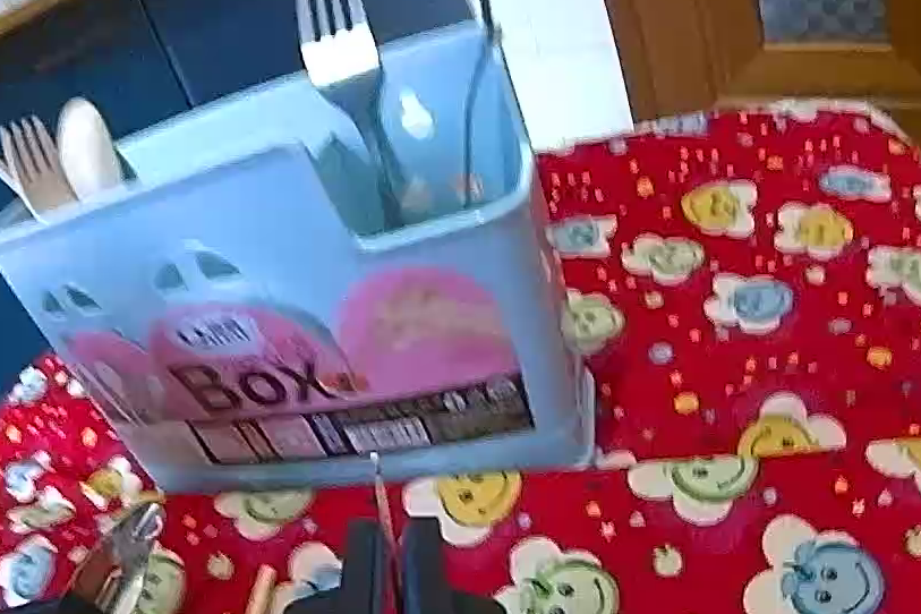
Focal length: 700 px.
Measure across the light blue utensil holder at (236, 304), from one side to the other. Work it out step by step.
True span ≈ 14.4 cm
Edges: (224, 100), (344, 484)
Span in the image = √((344 − 224)² + (484 − 100)²) = 402 px
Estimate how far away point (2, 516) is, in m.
0.32
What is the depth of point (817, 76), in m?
1.03
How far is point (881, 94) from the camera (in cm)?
97.6
